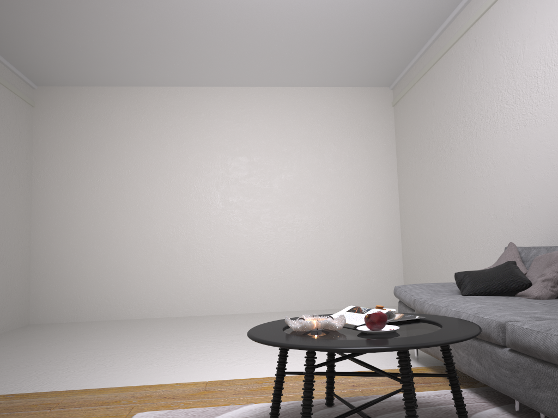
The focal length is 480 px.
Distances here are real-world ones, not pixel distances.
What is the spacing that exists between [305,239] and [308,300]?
0.84 metres

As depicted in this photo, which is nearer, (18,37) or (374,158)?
(18,37)

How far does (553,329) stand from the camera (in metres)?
1.82

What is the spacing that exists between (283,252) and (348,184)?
1.36 m

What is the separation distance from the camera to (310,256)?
268 inches

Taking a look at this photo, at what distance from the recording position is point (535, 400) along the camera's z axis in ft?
6.14

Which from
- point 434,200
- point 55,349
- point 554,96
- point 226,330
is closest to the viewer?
point 554,96

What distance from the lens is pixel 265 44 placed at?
5.61m

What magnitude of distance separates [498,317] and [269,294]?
4.72m

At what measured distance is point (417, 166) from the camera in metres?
6.25

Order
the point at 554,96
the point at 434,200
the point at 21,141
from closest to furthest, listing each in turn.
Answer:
1. the point at 554,96
2. the point at 434,200
3. the point at 21,141

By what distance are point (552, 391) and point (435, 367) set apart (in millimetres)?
1364

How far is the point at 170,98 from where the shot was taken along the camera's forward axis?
6816mm

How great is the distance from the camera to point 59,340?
4.86 m

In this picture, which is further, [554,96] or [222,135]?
[222,135]

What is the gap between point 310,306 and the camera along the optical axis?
674cm

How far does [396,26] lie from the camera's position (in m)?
5.29

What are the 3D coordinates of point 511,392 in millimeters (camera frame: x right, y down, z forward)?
(902, 774, 2038)

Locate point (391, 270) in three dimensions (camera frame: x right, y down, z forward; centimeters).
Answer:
(134, 87, 692)

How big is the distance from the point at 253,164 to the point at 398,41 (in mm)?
2540

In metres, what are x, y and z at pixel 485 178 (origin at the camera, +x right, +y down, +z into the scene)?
(1.75, -0.29, 4.51)

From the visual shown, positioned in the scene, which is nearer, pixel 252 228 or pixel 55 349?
pixel 55 349

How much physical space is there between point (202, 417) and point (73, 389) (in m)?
1.14
